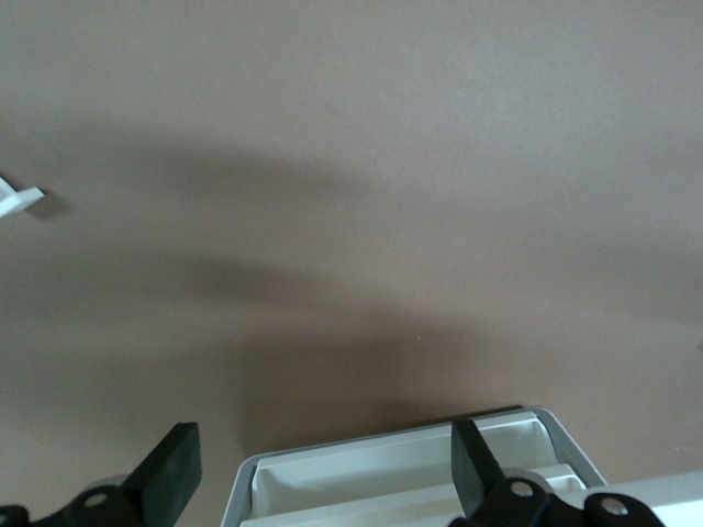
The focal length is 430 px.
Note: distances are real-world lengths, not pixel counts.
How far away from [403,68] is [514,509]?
0.282 meters

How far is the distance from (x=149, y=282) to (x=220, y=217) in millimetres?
79

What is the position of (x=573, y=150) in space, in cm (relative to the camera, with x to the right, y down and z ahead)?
(16.7, -9.0, 32.2)

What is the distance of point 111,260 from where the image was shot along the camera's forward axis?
33.0 centimetres

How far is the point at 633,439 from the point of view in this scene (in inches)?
15.99

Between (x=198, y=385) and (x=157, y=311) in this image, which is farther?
(x=198, y=385)

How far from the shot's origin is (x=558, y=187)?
0.330 m

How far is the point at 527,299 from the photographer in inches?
14.08

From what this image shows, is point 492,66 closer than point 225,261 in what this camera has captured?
Yes

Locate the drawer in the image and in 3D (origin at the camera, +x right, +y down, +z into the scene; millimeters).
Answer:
[385, 478], at (27, 186, 376)

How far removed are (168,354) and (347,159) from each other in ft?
0.718

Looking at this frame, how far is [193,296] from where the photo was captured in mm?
342

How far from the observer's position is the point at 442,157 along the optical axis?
31.9 centimetres

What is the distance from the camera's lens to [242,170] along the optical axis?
0.314 metres

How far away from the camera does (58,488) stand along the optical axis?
0.392 m

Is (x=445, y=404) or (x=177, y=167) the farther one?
(x=445, y=404)

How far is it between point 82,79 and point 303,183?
0.542 feet

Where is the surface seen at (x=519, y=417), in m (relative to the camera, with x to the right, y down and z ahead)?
(0.145, 0.132, 0.374)
